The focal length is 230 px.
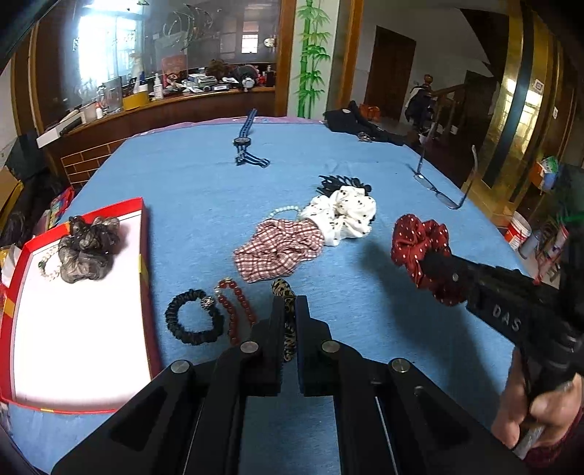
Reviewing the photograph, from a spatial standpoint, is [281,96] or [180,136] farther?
[281,96]

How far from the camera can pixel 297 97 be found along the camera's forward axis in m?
0.839

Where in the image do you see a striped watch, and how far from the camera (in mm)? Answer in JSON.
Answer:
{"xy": [243, 141], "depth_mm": 454}

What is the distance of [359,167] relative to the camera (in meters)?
0.434

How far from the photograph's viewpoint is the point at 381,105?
11.899 feet

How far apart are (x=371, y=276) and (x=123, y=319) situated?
26.9 cm

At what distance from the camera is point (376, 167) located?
44.3 cm

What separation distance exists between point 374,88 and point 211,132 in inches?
173.23

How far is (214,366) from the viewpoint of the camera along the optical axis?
72 millimetres

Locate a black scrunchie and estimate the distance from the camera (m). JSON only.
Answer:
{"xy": [192, 322], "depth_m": 0.186}

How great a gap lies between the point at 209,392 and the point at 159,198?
1.106ft

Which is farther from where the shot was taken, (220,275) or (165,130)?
(165,130)

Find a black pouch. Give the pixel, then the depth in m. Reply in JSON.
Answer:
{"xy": [350, 121], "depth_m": 0.583}

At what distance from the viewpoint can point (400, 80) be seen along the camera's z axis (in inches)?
127.68

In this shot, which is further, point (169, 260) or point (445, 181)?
point (445, 181)

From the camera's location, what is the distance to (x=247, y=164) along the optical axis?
39.8 cm

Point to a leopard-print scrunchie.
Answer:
(288, 314)

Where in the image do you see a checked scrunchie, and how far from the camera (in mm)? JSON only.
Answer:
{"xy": [281, 250], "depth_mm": 214}

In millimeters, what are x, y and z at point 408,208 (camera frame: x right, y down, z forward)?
(204, -63, 345)

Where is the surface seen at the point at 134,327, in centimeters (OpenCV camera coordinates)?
(-14.8, 7.9, 16.6)

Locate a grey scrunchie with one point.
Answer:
[88, 249]

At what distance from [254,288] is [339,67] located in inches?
36.42

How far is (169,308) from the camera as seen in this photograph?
187 millimetres
